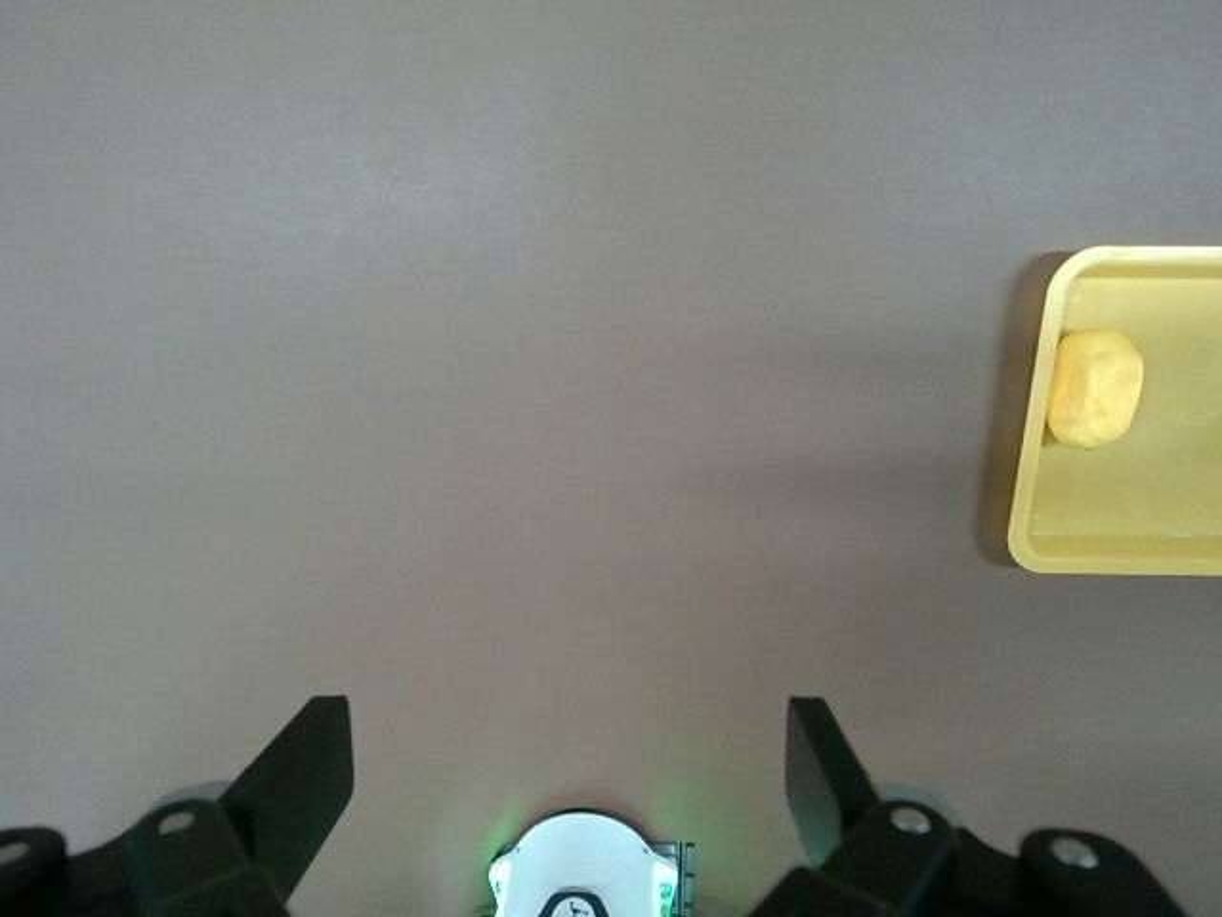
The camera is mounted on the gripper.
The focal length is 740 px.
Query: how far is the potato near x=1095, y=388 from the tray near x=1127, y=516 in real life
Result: ~5.6 in
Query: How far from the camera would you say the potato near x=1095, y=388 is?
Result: ~21.1 in
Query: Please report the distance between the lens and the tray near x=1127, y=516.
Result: ~23.9 in
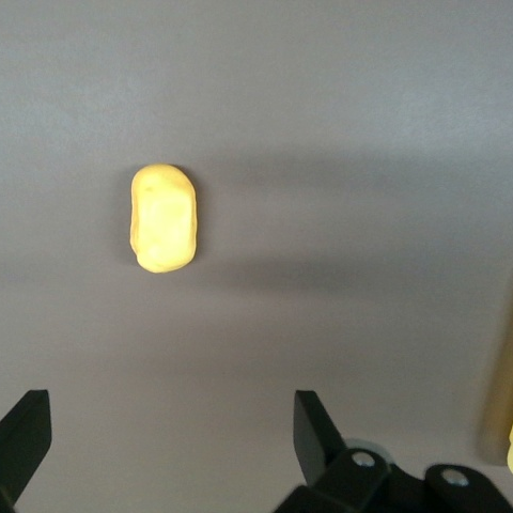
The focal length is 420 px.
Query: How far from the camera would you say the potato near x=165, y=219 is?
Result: ~12.5 in
